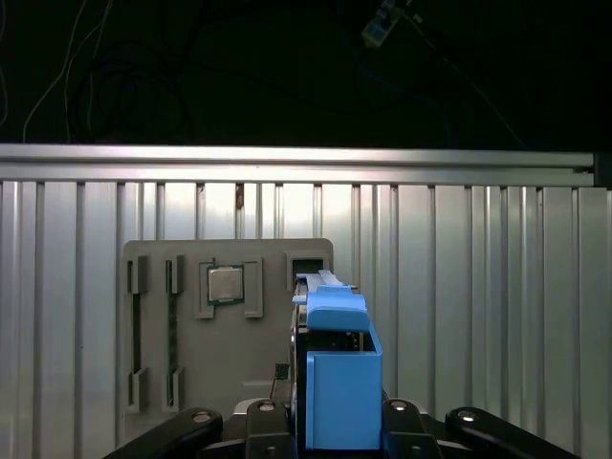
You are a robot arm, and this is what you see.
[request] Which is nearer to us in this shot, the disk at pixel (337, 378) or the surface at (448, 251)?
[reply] Going with the disk at pixel (337, 378).
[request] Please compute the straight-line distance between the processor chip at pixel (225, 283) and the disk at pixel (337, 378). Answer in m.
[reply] Approximately 0.278m.
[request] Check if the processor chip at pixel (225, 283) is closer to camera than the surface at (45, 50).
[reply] yes
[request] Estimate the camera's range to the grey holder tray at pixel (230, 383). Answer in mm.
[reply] Around 374mm.
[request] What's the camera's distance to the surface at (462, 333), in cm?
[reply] 39.8cm from the camera.
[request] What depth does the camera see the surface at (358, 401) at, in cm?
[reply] 10.2cm from the camera.
